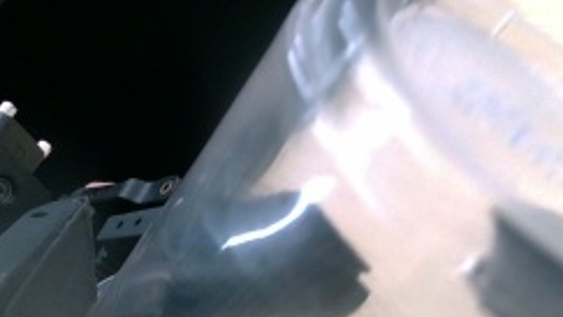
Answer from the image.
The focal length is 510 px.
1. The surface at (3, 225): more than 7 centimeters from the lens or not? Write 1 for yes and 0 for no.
1
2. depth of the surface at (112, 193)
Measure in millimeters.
Maybe 170 millimeters.
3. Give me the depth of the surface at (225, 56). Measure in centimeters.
Around 117.3 centimeters.
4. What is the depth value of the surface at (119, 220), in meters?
It's about 0.157 meters away.
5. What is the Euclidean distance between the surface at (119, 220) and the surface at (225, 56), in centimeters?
I get 105.0 centimeters.
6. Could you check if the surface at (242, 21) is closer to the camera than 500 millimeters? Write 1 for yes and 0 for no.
0
